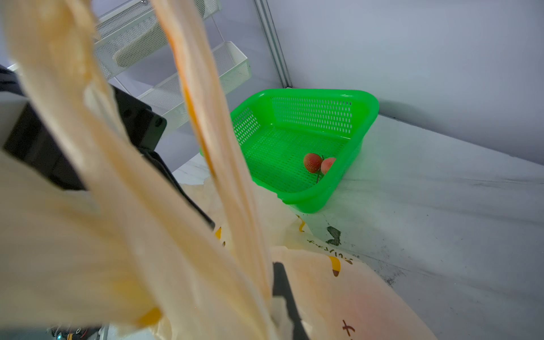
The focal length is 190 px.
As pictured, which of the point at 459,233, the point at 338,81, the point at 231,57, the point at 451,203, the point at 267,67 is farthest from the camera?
the point at 267,67

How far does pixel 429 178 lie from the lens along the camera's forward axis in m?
0.311

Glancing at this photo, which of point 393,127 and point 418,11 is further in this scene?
point 393,127

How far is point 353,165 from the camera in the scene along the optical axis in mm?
387

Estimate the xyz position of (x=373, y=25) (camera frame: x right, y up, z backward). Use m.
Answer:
(0.204, 0.255, -0.372)

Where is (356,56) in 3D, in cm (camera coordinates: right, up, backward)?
(20.3, 23.4, -44.4)

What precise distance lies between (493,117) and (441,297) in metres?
0.270

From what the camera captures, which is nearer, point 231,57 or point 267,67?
point 231,57

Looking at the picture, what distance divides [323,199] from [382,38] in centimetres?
31.6

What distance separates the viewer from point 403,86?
38.7cm

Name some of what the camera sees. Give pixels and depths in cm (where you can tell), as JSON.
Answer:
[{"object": "green basket", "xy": [297, 138], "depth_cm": 50.7}, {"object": "handles", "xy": [223, 182]}]

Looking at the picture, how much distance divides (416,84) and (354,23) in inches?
6.81

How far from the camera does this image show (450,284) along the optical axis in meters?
0.224

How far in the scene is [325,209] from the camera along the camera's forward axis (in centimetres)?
35.0

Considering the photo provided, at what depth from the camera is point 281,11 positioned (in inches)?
22.63

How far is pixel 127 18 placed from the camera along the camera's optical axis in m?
0.475

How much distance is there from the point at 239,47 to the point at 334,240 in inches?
24.66

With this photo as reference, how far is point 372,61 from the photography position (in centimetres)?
41.5
